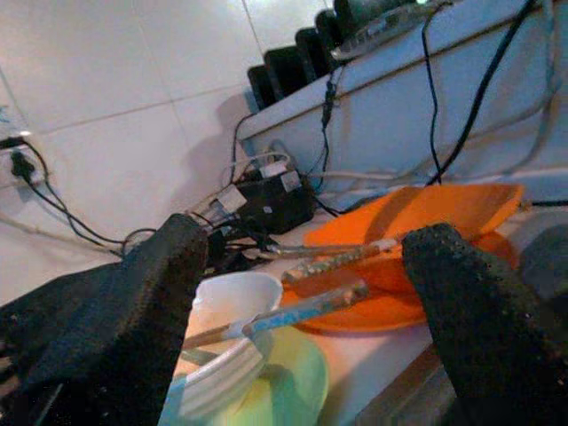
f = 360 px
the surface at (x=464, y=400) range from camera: 7.6 cm
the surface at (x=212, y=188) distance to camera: 79.6 cm
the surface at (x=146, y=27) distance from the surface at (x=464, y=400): 84.4 cm
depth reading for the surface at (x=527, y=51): 34.3 cm
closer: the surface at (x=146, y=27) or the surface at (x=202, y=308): the surface at (x=202, y=308)
